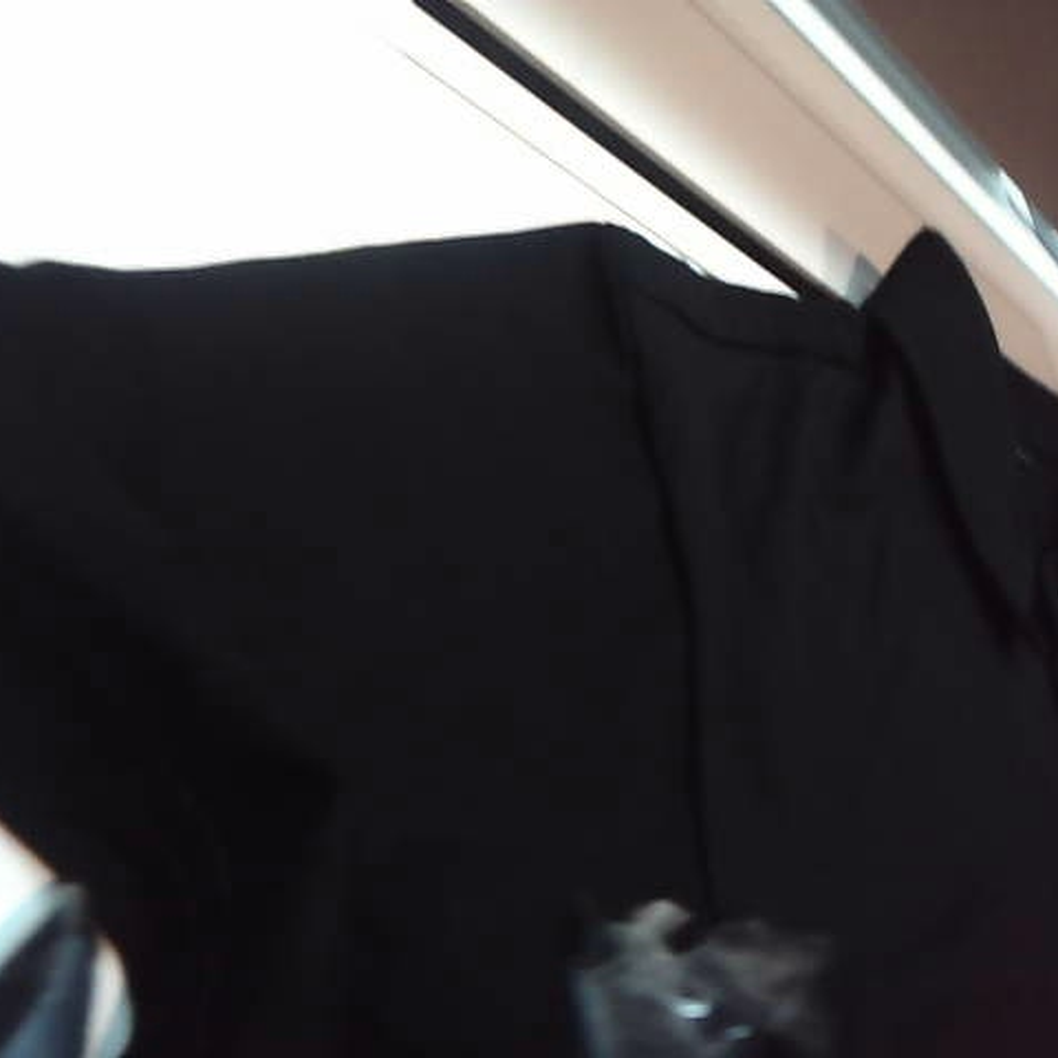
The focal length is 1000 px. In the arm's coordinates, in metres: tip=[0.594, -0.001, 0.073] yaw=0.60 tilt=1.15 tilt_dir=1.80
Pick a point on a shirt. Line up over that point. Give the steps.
Shirt: at (386, 607)
Going straight down, the gripper lands at: (150, 962)
Gap right in the image ~ 0.028 m
Gap up in the image ~ 0.053 m
Image right, in the arm's axes = (cos(yaw), sin(yaw)) = (cos(0.60), sin(0.60)) = (0.825, 0.565)
Image up, in the arm's axes = (-sin(yaw), cos(yaw)) = (-0.565, 0.825)
Move = gap right * image right + gap up * image up = 0.028 * (0.825, 0.565) + 0.053 * (-0.565, 0.825) = (-0.007, 0.060) m
Goal = tip + move = (0.594, -0.001) + (-0.007, 0.060) = (0.587, 0.059) m
Length of the move = sqrt((-0.007)**2 + 0.060**2) = 0.060 m
Lined up before the move (within 0.02 m)? 0.060 >= 0.02, so no
